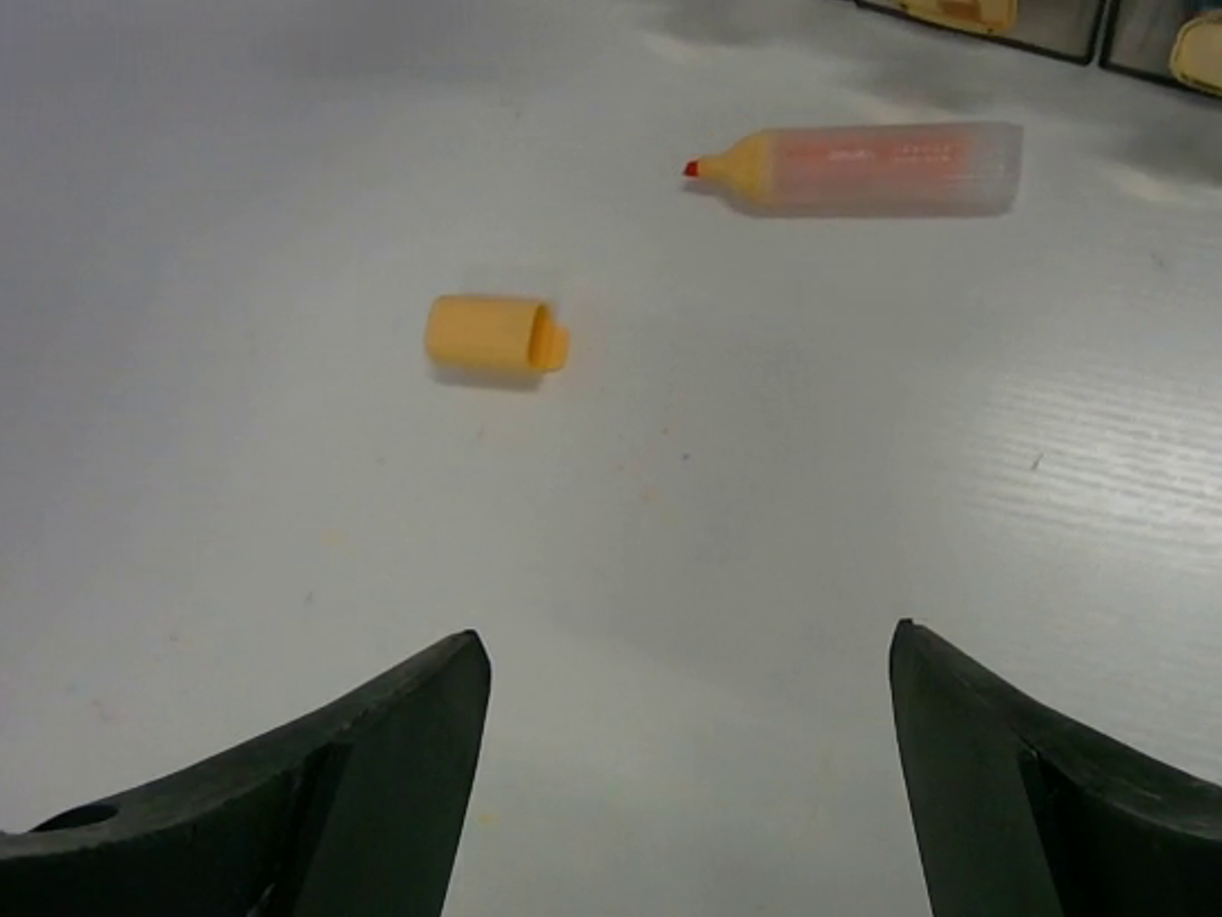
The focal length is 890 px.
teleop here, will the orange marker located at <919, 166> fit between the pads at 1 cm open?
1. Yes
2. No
2
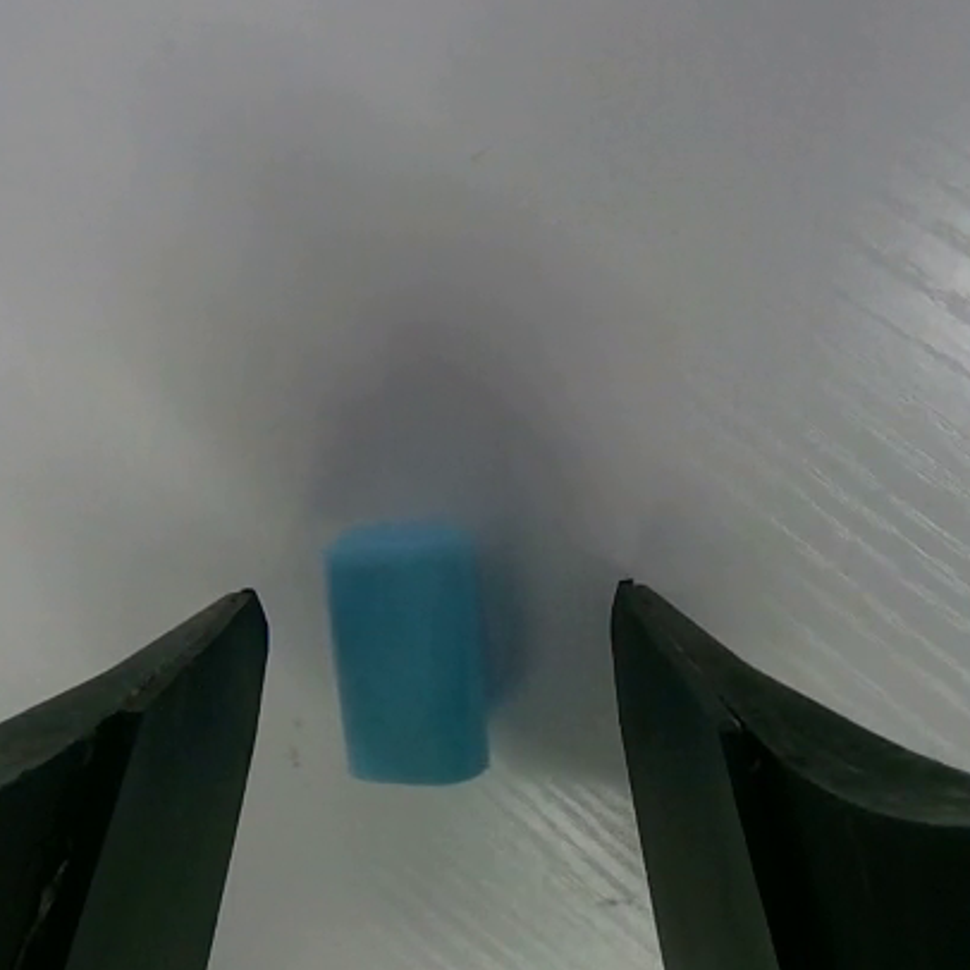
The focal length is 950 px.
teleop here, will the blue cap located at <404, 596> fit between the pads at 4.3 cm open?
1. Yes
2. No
1
